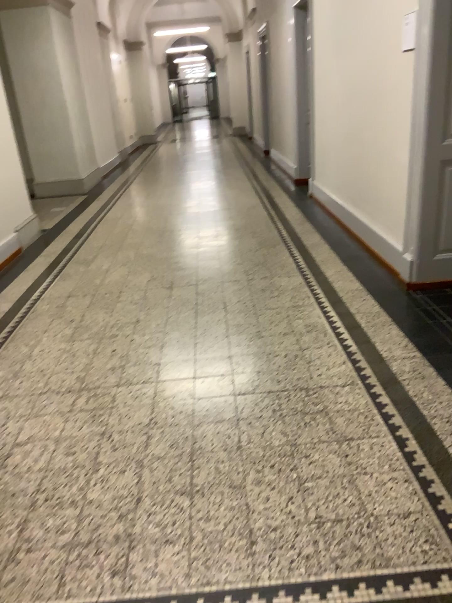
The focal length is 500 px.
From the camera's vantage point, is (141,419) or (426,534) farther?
(141,419)

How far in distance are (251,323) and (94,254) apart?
91.6 inches

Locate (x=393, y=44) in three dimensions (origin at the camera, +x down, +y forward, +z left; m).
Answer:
(-1.68, 3.36, -1.13)

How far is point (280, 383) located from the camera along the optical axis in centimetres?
253

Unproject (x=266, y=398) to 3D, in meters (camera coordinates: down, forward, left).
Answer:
(0.50, 2.42, -0.20)

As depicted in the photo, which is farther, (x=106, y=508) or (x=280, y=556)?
(x=106, y=508)

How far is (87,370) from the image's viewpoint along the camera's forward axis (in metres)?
2.83

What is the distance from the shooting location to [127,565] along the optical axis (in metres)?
1.60

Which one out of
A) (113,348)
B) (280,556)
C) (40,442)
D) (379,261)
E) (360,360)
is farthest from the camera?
(379,261)

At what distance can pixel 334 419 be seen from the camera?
2221 millimetres

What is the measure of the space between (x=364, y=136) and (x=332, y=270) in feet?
3.77

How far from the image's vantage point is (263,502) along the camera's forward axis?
71.1 inches

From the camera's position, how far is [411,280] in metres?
3.37

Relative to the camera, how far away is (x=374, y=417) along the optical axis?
2.21m

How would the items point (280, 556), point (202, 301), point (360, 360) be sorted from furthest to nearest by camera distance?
point (202, 301) → point (360, 360) → point (280, 556)

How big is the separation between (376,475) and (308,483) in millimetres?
259

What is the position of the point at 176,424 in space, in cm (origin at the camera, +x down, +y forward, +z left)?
(59, 228, 22)

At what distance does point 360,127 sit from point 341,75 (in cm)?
78

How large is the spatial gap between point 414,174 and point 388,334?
1038mm

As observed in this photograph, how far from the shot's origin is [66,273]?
446 centimetres

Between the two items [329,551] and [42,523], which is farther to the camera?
[42,523]

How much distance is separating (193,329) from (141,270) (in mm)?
1341

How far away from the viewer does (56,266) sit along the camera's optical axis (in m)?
4.68
